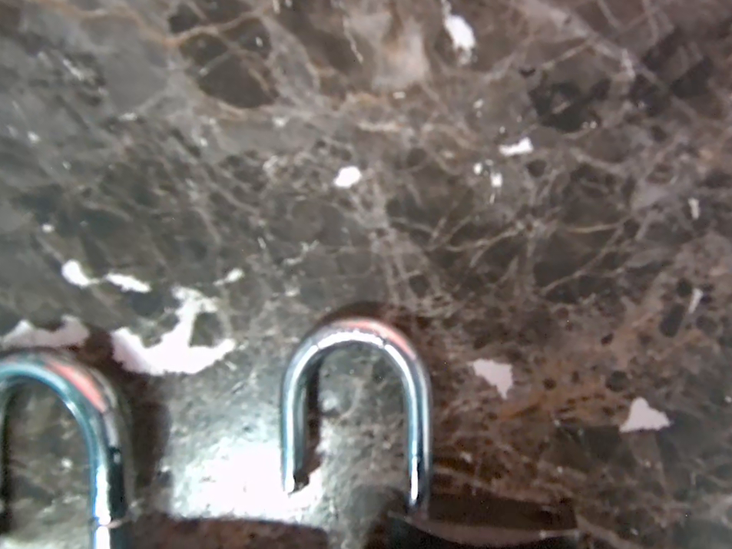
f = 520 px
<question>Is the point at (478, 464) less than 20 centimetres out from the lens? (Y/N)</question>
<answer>Y</answer>
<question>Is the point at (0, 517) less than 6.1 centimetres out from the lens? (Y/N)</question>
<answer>N</answer>
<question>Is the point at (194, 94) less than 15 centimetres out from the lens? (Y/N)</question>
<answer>Y</answer>
